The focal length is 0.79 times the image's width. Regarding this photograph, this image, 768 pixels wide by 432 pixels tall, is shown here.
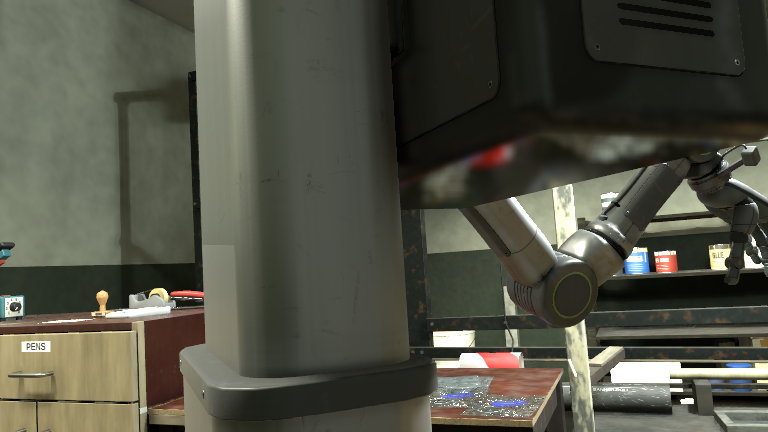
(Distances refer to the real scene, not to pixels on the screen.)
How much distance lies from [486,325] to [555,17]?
188.0cm

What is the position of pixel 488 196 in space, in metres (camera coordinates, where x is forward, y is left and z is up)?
(0.558, -0.096, 0.018)

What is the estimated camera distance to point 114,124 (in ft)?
10.008

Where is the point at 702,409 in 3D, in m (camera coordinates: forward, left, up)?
(1.700, -0.892, -0.542)

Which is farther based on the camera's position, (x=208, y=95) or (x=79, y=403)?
(x=79, y=403)

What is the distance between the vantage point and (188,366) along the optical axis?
15.36 inches

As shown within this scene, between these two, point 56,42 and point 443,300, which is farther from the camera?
point 443,300

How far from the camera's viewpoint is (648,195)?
0.930 meters

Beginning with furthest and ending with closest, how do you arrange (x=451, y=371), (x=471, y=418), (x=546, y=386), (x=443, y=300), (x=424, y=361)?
(x=443, y=300) → (x=451, y=371) → (x=546, y=386) → (x=471, y=418) → (x=424, y=361)

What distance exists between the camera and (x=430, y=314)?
7.298ft

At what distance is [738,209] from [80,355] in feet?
4.680

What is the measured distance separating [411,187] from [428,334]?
5.866 ft

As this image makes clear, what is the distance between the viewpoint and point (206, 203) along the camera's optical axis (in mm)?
430

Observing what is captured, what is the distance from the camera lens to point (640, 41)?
0.309 m

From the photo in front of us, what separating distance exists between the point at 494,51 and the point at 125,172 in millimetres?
3108

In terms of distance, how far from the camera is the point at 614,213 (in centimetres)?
92.8

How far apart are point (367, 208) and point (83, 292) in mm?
2831

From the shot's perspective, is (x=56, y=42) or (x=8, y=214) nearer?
(x=8, y=214)

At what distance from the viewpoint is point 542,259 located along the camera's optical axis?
85.3cm

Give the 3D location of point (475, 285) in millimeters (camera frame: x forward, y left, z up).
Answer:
(4891, -737, -560)

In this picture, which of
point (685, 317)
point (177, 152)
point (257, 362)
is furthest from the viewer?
point (177, 152)

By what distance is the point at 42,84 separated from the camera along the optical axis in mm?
2687

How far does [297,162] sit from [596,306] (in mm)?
4407
